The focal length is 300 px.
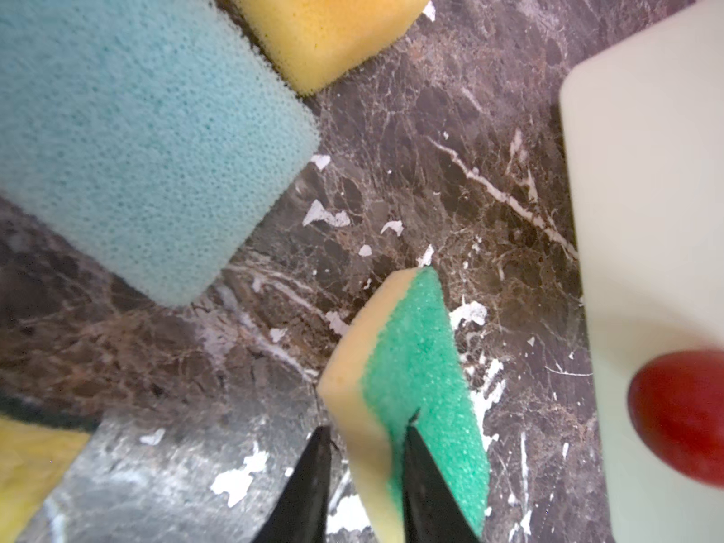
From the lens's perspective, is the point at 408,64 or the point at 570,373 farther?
the point at 570,373

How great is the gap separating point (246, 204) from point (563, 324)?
0.22 m

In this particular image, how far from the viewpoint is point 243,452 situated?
12.1cm

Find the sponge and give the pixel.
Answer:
[411, 357]

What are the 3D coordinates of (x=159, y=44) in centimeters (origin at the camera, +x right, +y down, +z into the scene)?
(-5.3, -5.6, 8.0)

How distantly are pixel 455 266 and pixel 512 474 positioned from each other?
14.1 cm

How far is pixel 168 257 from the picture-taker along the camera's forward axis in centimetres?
8.4

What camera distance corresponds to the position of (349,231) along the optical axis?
0.14 metres

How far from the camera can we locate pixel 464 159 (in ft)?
0.54

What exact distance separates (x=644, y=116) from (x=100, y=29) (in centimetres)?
15.9

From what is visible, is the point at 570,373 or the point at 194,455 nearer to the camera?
the point at 194,455

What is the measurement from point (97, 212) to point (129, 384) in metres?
0.06

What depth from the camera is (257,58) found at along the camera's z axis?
0.09 metres

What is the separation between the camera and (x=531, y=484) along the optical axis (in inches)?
8.27

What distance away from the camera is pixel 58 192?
0.07 m

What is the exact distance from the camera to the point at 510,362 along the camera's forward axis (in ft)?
0.63

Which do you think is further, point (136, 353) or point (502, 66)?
point (502, 66)

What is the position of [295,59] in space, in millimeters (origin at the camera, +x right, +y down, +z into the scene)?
(-22, -67, 102)
